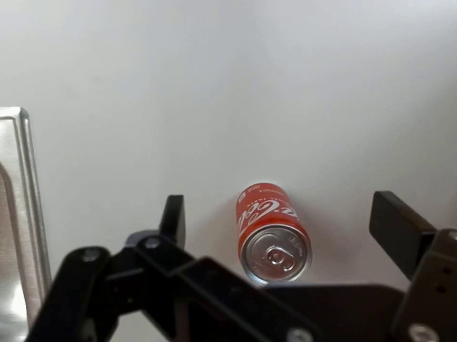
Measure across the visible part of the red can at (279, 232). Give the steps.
Physical size ≈ 5.2 cm
Endpoints: (238, 234), (305, 231)
Size in the image = sqrt((305 - 238)^2 + (234 - 231)^2) = 67 px
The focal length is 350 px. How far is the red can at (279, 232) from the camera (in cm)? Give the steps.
Depth = focal length * physical size / size in the image = 350 * 5.2 / 67 = 27.2 cm
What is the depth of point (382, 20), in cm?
31.7
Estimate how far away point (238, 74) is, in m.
0.331
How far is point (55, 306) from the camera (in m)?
0.086
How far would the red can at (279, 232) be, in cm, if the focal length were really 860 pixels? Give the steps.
Depth = focal length * physical size / size in the image = 860 * 5.2 / 67 = 66.7 cm
